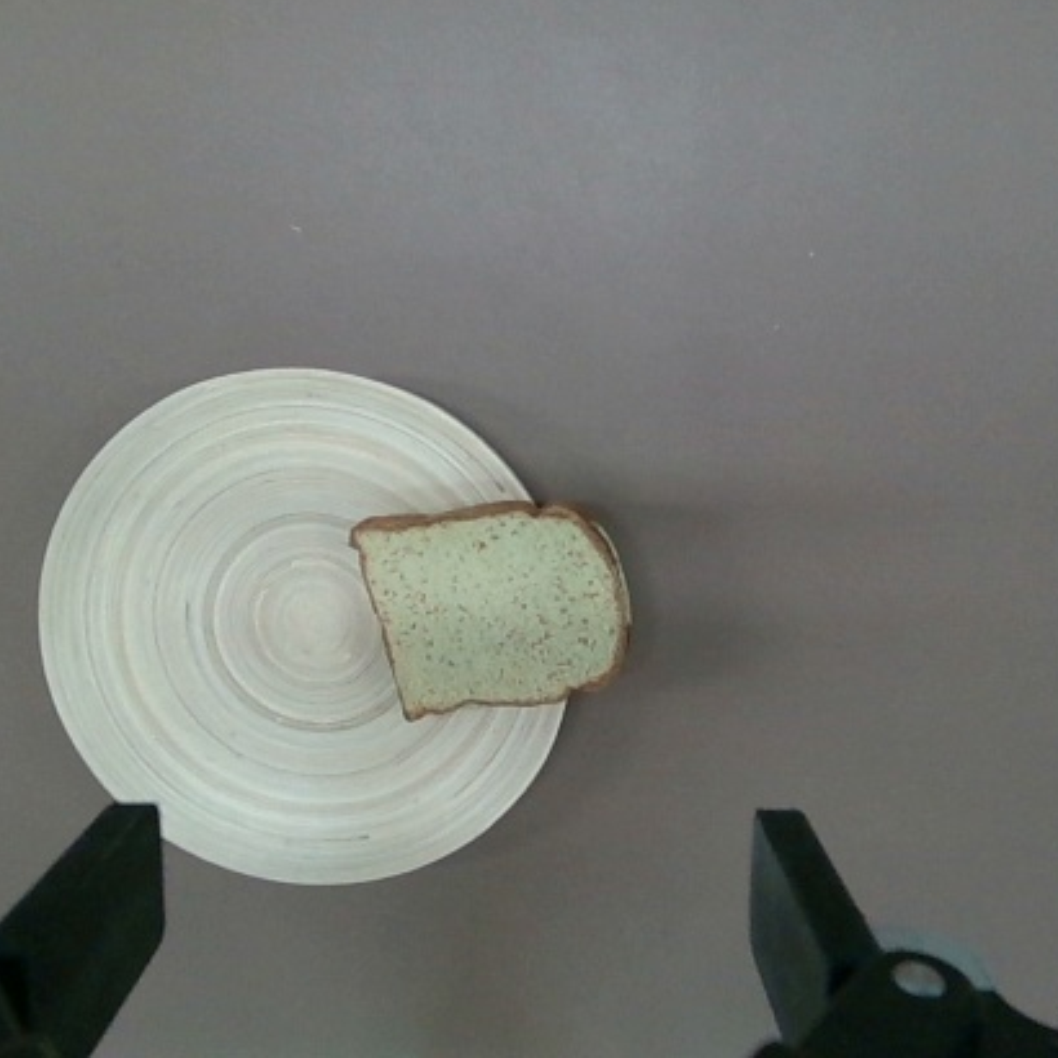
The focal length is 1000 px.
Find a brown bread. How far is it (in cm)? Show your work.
Position in the image: (494, 605)
Endpoints: (482, 504), (507, 706)
Apparent span = sqrt((507 - 482)^2 + (706 - 504)^2) = 204 px
Physical span ≈ 11.3 cm
Distance from the camera = focal length * physical span / apparent span = 1000 * 11.3 / 204 = 55.4 cm
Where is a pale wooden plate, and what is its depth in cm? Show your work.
Position in the image: (207, 643)
Endpoints: (247, 371), (337, 882)
Apparent span = sqrt((337 - 247)^2 + (882 - 371)^2) = 519 px
Physical span ≈ 30.6 cm
Distance from the camera = focal length * physical span / apparent span = 1000 * 30.6 / 519 = 59.0 cm
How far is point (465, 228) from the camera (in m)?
0.545
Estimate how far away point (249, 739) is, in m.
0.596
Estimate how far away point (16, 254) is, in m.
0.560
